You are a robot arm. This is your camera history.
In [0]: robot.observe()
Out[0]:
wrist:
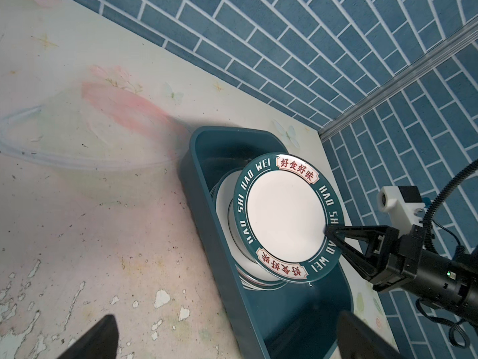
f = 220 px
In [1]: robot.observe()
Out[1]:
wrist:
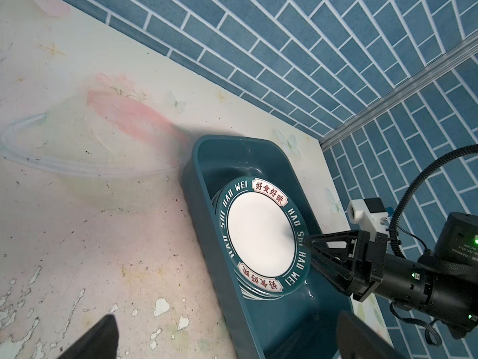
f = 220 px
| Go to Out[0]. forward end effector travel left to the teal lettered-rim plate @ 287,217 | 22 cm |
